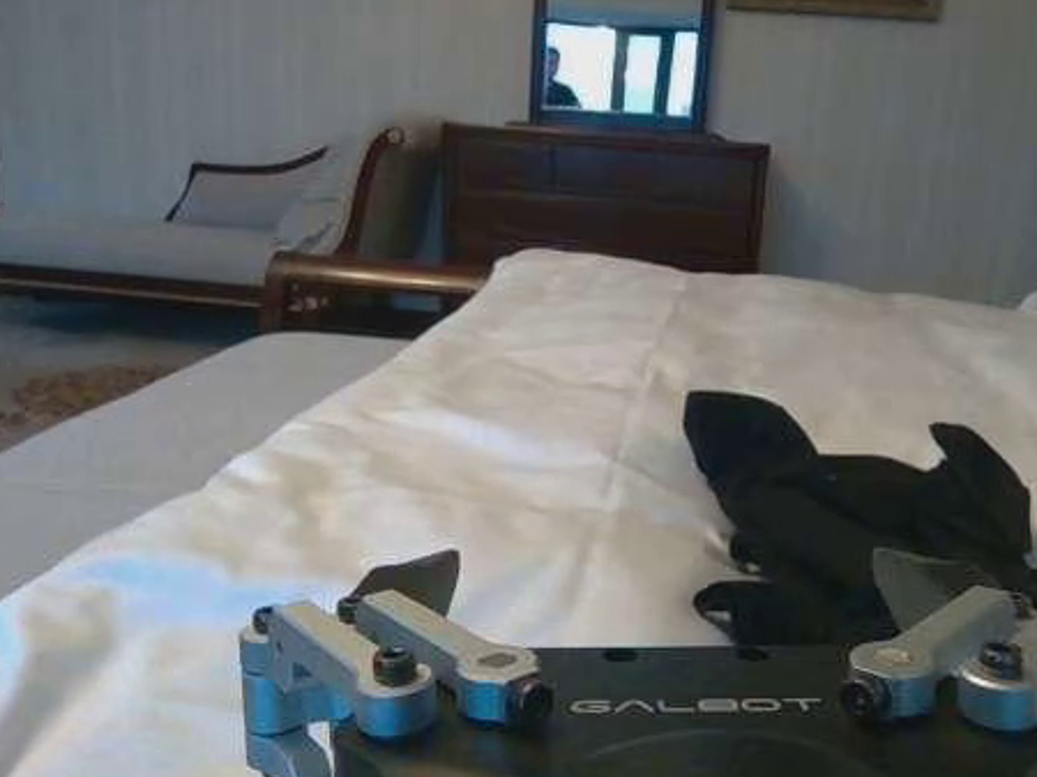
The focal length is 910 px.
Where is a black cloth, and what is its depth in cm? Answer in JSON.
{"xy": [812, 515], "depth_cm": 53.8}
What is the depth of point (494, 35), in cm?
359.0
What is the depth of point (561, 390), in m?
0.841
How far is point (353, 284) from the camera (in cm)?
185.1
